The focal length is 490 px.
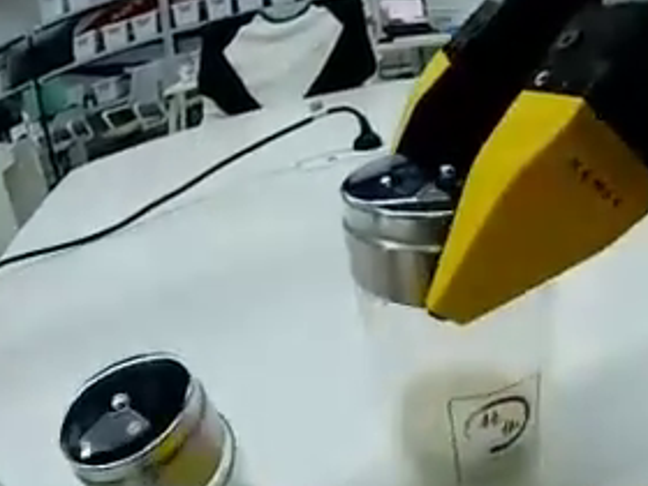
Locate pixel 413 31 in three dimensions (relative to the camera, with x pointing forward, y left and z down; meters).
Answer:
(3.242, -0.551, -1.531)

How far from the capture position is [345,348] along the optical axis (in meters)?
0.26

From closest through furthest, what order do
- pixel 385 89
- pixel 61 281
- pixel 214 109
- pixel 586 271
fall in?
pixel 586 271, pixel 61 281, pixel 385 89, pixel 214 109

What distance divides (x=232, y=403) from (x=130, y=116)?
4.39m

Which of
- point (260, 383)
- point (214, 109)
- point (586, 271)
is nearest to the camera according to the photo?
point (260, 383)

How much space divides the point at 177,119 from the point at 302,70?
2.22m

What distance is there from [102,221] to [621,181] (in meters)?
0.62

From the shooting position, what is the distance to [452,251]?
0.09 m

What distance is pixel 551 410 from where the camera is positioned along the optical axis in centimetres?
18.4

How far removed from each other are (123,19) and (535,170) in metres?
5.39

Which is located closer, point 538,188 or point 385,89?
point 538,188

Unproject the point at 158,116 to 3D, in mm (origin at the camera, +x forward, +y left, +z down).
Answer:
(4090, 1524, -1117)

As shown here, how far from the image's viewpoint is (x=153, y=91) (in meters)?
4.16

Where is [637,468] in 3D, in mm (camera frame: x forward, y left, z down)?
(143, -116, 87)

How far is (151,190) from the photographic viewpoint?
0.66m

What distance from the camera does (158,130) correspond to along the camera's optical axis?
4110 mm

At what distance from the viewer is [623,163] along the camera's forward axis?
0.225ft

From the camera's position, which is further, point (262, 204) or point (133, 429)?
point (262, 204)

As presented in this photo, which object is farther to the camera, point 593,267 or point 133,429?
point 593,267

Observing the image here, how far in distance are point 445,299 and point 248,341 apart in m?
0.21

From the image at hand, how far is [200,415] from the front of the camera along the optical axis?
11.3cm

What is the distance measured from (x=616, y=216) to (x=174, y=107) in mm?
3403

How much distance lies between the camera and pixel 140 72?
4181mm
